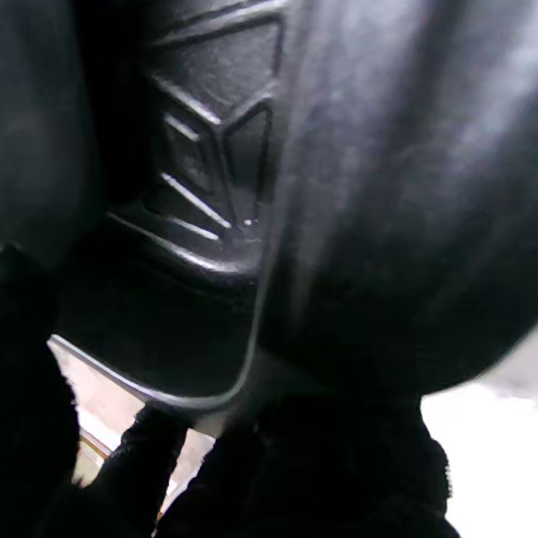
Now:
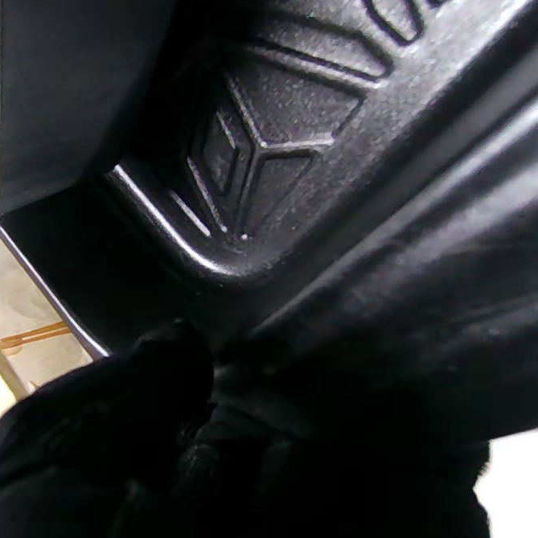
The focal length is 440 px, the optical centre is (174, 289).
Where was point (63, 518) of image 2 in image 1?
on the gripper
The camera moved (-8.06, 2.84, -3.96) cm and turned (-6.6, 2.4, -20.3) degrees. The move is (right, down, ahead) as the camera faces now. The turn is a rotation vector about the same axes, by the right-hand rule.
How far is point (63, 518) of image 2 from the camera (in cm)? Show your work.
Match in image 1: it moves with the camera, so can't triangulate
Depth by eye: about 6.6 cm
